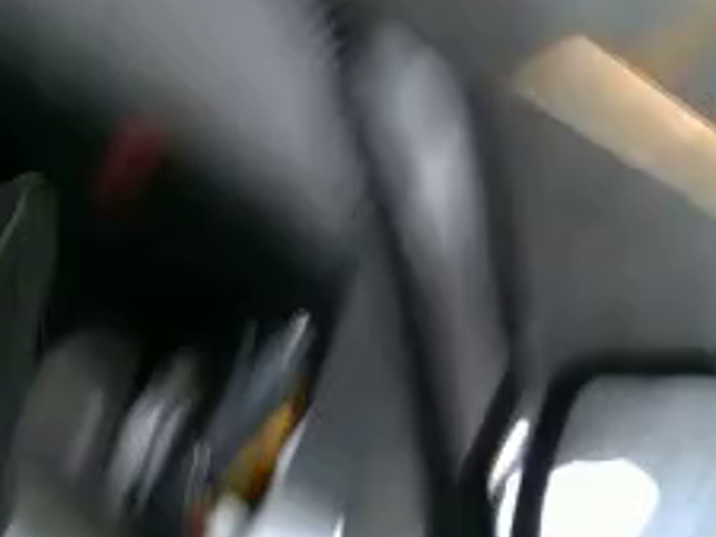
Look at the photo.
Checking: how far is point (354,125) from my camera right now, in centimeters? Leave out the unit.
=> 50.9
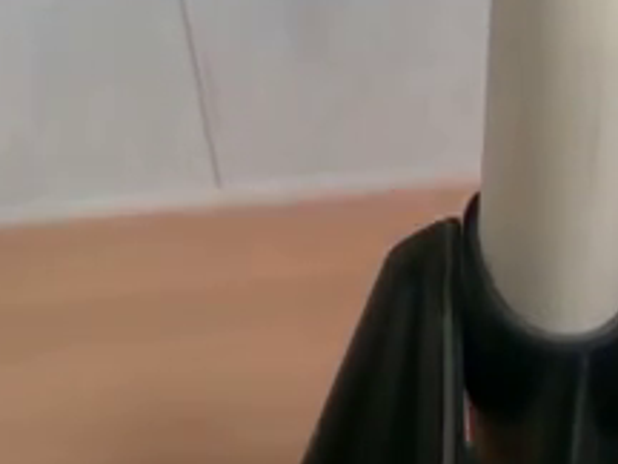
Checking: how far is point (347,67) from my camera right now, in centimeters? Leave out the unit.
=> 66.8
